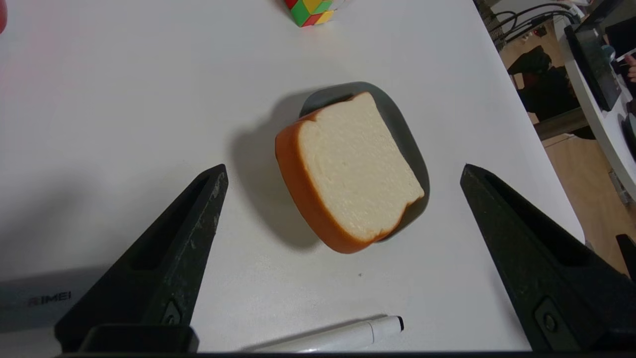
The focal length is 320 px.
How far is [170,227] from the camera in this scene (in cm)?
8.8

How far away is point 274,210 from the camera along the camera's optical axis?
0.23m

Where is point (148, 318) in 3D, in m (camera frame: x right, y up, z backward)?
(-0.034, -0.027, -0.063)

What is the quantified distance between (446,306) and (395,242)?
0.275ft

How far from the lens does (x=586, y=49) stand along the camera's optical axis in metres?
0.89

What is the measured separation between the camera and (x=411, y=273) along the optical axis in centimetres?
29.0

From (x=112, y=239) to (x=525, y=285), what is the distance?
0.18m

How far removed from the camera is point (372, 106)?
28.0cm

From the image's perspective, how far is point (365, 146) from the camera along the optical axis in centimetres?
24.5

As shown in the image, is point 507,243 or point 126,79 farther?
point 126,79

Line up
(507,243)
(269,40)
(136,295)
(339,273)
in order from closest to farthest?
(136,295)
(507,243)
(339,273)
(269,40)

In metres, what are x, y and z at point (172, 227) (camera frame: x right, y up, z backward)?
(-0.040, -0.013, -0.088)

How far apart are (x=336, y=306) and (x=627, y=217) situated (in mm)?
4731

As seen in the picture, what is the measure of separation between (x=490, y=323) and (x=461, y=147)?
0.21m

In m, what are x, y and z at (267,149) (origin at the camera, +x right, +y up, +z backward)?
(-0.038, 0.024, -0.241)

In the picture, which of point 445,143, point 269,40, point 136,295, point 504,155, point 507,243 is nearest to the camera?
point 136,295

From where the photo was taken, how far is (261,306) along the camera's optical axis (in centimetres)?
20.3

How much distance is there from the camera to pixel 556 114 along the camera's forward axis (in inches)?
44.89

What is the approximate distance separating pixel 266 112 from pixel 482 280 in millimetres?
295

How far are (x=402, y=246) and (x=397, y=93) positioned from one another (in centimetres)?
17.7

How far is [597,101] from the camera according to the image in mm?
875

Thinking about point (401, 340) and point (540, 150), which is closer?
point (401, 340)

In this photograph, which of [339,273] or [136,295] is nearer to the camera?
[136,295]
